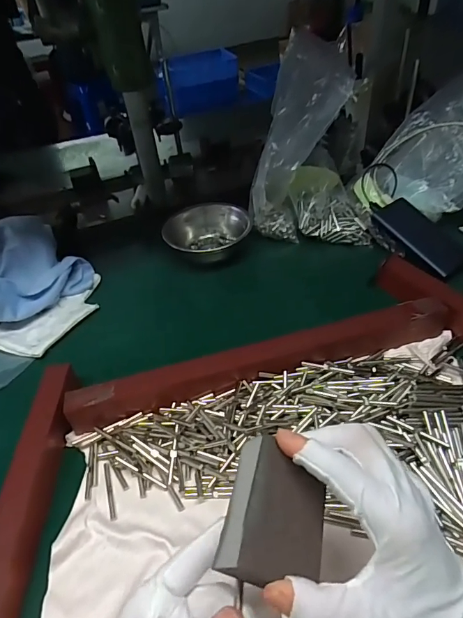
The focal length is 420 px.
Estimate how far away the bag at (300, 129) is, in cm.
58.7
